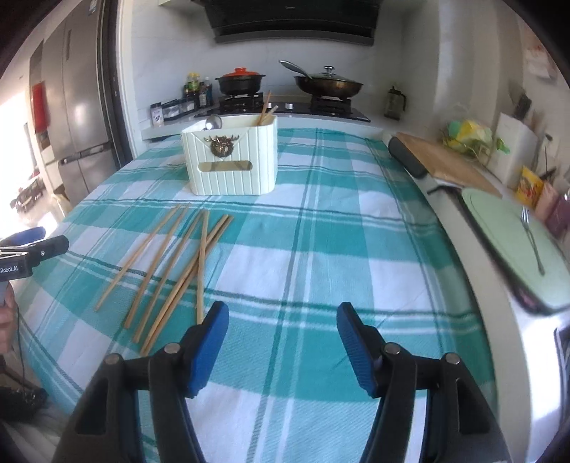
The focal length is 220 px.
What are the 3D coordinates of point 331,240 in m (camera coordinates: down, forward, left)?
(-0.008, 0.292, -0.067)

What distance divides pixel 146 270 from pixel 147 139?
88.1 cm

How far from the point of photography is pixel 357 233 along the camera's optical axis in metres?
0.30

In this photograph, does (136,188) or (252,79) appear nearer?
(136,188)

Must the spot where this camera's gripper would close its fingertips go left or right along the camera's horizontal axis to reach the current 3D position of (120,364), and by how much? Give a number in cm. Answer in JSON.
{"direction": "left", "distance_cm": 6.2}

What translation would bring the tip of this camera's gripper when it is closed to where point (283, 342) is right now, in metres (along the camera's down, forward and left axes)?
(0.052, 0.061, -0.001)

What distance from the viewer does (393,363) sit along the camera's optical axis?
0.207 feet

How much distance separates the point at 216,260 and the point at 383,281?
0.675 ft

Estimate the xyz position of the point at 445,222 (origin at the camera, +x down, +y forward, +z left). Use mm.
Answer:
(-41, 290, -274)

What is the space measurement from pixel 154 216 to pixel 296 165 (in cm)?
32.0

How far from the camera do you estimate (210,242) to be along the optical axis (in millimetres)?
288

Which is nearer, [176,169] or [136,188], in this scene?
[136,188]

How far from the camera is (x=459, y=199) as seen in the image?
0.863 feet

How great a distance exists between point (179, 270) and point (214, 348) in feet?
0.62

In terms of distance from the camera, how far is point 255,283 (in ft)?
0.79

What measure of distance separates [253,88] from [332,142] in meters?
0.56

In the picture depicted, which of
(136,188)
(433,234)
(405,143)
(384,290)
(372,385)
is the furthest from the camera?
(405,143)

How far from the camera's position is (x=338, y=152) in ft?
1.81

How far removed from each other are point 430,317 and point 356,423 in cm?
14.3

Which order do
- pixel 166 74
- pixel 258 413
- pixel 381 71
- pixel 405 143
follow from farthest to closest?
pixel 381 71 → pixel 166 74 → pixel 405 143 → pixel 258 413

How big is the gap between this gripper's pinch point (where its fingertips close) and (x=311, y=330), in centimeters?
8.7

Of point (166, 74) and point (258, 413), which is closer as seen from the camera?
point (258, 413)

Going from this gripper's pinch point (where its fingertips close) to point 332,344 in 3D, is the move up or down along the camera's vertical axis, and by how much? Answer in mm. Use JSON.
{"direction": "down", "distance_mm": 55}

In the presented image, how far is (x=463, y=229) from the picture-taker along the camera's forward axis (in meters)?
0.24

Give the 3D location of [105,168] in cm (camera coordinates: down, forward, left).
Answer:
(-42.2, 84.3, 95.4)

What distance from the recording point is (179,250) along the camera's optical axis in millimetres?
276

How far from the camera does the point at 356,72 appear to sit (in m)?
0.90
